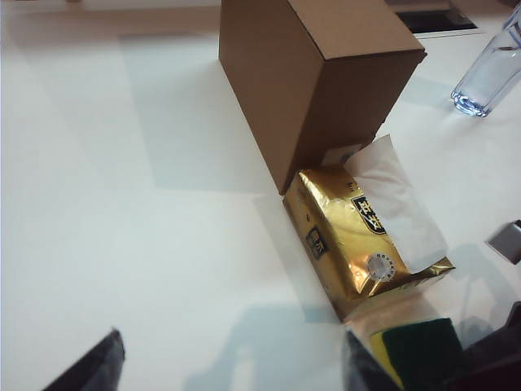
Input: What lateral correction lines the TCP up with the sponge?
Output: Right: 133 mm.
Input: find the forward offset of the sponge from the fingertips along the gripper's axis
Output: Approximately 139 mm.
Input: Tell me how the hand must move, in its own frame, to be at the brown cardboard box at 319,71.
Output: Right: 45 mm / up: 28 mm / forward: 216 mm.
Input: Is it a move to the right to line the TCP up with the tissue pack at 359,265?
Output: Yep.
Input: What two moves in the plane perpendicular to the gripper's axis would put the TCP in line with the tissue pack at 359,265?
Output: Right: 84 mm / down: 119 mm.
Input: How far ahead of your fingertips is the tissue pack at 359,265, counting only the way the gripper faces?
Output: Approximately 177 mm.
